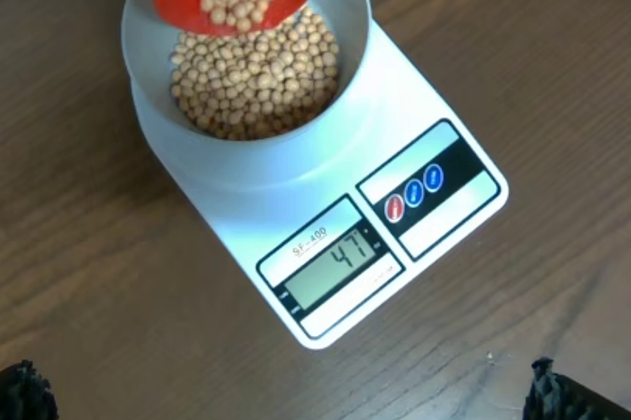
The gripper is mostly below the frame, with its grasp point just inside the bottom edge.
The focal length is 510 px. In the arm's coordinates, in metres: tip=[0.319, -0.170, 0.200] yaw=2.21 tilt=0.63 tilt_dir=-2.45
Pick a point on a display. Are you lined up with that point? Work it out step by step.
Display: pixel (346, 256)
Going straight down, the gripper lands at: (302, 343)
Gap right in the image ≈ 0.025 m
Gap up in the image ≈ 0.049 m
Image right, in the arm's axes = (cos(yaw), sin(yaw)) = (cos(2.21), sin(2.21)) = (-0.597, 0.803)
Image up, in the arm's axes = (-sin(yaw), cos(yaw)) = (-0.803, -0.597)
Move = gap right × image right + gap up × image up = 0.025 × (-0.597, 0.803) + 0.049 × (-0.803, -0.597) = (-0.054, -0.009) m
Goal = tip + move = (0.319, -0.170) + (-0.054, -0.009) = (0.265, -0.179) m
Distance to move = √((-0.054)² + (-0.009)²) = 0.055 m
Lined up (within 0.02 m)? 0.055 ≥ 0.02, so no
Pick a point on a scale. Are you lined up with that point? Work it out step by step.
Scale: pixel (337, 202)
Going straight down, the gripper lands at: (302, 343)
Gap right in the image ≈ 0.020 m
Gap up in the image ≈ 0.079 m
Image right, in the arm's axes = (cos(yaw), sin(yaw)) = (cos(2.21), sin(2.21)) = (-0.597, 0.803)
Image up, in the arm's axes = (-sin(yaw), cos(yaw)) = (-0.803, -0.597)
Move = gap right × image right + gap up × image up = 0.020 × (-0.597, 0.803) + 0.079 × (-0.803, -0.597) = (-0.075, -0.031) m
Goal = tip + move = (0.319, -0.170) + (-0.075, -0.031) = (0.244, -0.201) m
Distance to move = √((-0.075)² + (-0.031)²) = 0.081 m
Lined up (within 0.02 m)? 0.081 ≥ 0.02, so no
